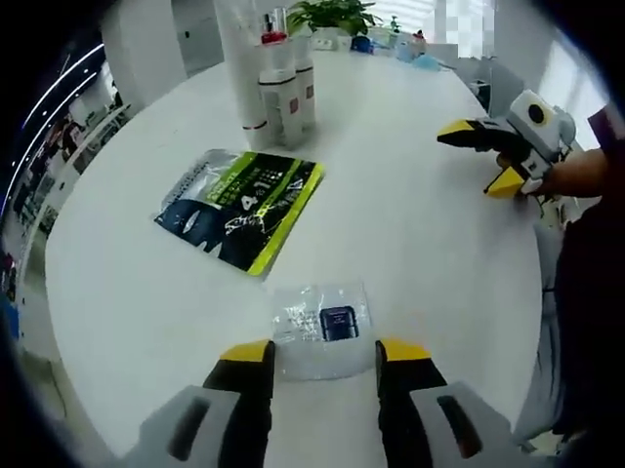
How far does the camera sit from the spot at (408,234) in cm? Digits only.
15.1

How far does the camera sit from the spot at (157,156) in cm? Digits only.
22.1

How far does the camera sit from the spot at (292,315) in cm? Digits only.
12.5

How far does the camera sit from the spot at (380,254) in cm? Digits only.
14.4

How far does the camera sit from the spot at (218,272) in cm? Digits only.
13.8

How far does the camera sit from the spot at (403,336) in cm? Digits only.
11.7

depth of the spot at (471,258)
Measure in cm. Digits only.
14.1

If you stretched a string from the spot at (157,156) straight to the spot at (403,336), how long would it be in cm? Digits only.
37.9

